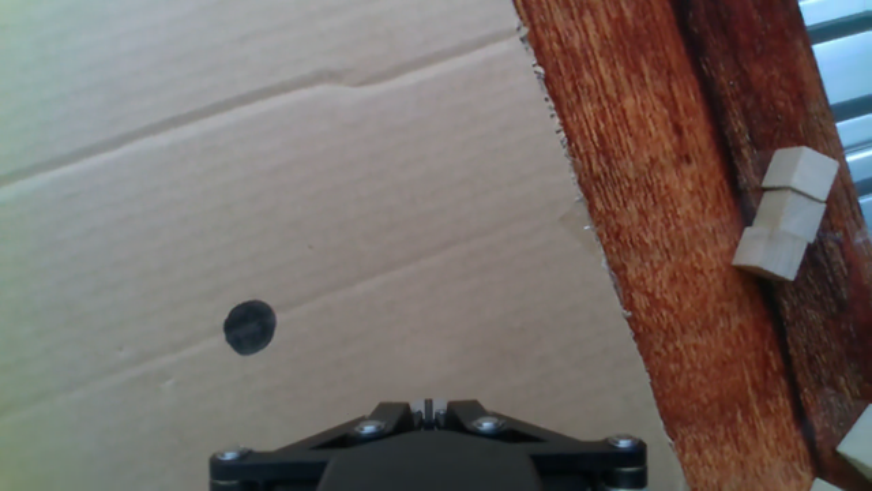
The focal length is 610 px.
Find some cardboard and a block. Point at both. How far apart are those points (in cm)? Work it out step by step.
Cardboard: at (292, 154), depth ≈ 26.1 cm
Block: at (800, 171), depth ≈ 27.9 cm
Difference across the image ≈ 22.5 cm
Depth difference = 27.9 − 26.1 = 1.8 cm
Straight-line distance = √(difference across the image² + depth difference²) = √(22.5² + 1.8²) = 22.6 cm
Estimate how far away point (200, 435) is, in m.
0.26
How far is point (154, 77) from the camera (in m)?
0.25
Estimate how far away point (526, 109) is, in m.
0.28
